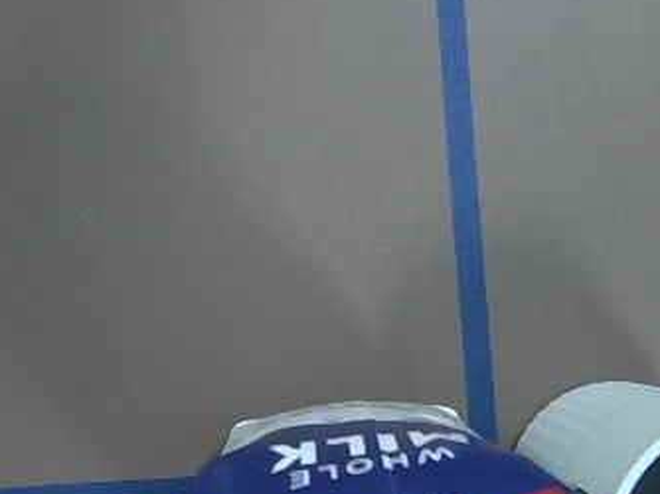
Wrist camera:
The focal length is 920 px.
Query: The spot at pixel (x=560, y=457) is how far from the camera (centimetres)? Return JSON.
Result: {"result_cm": 27.7}
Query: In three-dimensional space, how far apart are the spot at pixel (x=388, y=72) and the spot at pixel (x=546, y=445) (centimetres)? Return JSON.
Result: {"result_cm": 13.9}
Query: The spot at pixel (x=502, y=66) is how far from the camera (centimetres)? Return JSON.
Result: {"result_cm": 33.2}
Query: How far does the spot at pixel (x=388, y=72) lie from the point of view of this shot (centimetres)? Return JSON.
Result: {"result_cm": 32.9}
